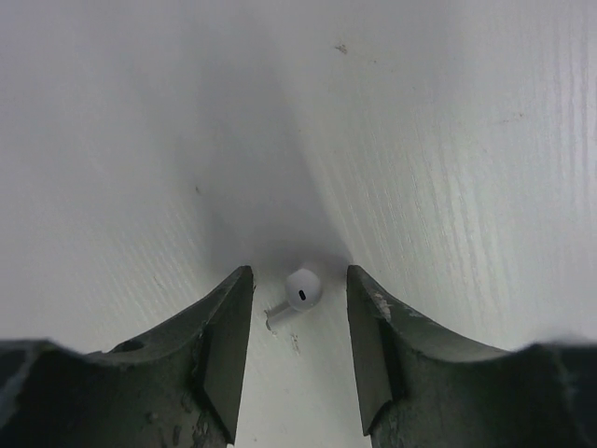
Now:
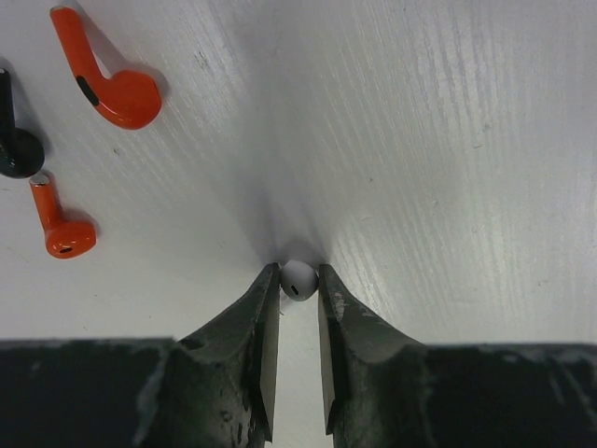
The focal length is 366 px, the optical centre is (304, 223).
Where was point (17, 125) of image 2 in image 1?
out of view
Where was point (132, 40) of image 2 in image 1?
out of view
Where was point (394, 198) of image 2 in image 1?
out of view
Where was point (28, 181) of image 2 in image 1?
out of view
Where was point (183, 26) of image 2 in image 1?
out of view
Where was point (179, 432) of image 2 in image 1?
on the gripper
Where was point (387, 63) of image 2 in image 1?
out of view
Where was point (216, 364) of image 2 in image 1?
on the gripper
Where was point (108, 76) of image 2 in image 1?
out of view
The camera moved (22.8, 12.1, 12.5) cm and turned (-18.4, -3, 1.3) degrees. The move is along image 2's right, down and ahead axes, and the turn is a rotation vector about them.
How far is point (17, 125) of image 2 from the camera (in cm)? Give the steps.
Same point in image 1: out of view, so can't triangulate
Depth ~ 11.3 cm
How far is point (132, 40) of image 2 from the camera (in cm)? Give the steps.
Same point in image 1: out of view, so can't triangulate
Depth ~ 9.6 cm
